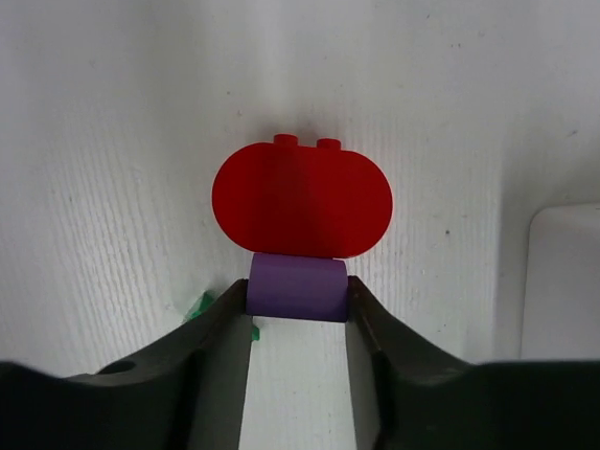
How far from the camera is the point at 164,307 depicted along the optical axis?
0.186m

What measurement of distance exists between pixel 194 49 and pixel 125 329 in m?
0.124

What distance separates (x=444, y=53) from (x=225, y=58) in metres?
0.091

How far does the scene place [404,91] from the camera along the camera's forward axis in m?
0.174

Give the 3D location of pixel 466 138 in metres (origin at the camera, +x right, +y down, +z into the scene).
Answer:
(0.074, -0.038, 0.181)

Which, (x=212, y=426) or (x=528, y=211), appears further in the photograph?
(x=528, y=211)

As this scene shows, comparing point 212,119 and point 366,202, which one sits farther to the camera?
point 212,119

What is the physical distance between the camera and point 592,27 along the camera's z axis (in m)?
0.175

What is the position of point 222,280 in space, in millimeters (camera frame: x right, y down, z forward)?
(-35, 25, 186)

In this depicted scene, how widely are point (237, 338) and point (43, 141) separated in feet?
0.391

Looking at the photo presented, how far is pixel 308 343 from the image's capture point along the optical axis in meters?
0.197

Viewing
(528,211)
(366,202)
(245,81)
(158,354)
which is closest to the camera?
(158,354)

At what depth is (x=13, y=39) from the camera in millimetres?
157

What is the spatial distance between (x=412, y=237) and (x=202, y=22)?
0.126m

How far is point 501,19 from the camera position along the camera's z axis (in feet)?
0.559

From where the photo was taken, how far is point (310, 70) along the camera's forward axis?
0.554 feet

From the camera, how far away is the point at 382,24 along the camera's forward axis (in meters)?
0.167

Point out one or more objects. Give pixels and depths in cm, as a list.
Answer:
- purple brick [297, 286]: 13.2 cm
